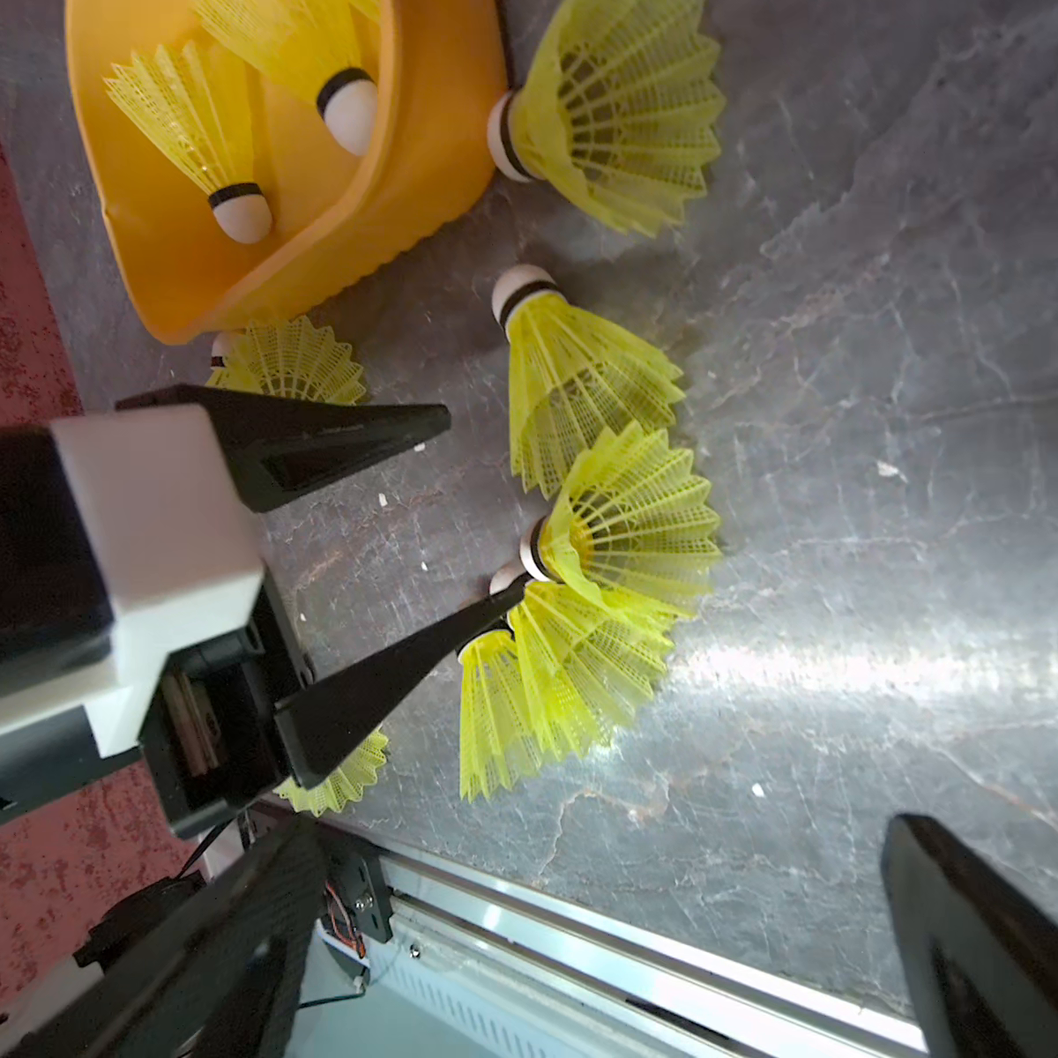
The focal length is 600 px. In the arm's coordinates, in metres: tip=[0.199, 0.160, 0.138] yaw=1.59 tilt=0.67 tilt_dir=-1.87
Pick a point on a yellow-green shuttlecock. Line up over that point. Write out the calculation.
Yellow-green shuttlecock: at (589, 376)
Going straight down, the gripper lands at: (840, 594)
Error right in the image ≈ -0.085 m
Error up in the image ≈ 0.064 m
Image right, in the arm's axes = (cos(yaw), sin(yaw)) = (cos(1.59), sin(1.59)) = (-0.019, 1.000)
Image up, in the arm's axes = (-sin(yaw), cos(yaw)) = (-1.000, -0.019)
Move = error right * image right + error up * image up = -0.085 * (-0.019, 1.000) + 0.064 * (-1.000, -0.019) = (-0.062, -0.086) m
Goal = tip + move = (0.199, 0.160) + (-0.062, -0.086) = (0.137, 0.074) m
Length of the move = sqrt((-0.062)^2 + (-0.086)^2) = 0.106 m
Lined up before the move (within 0.02 m)? 0.106 >= 0.02, so no
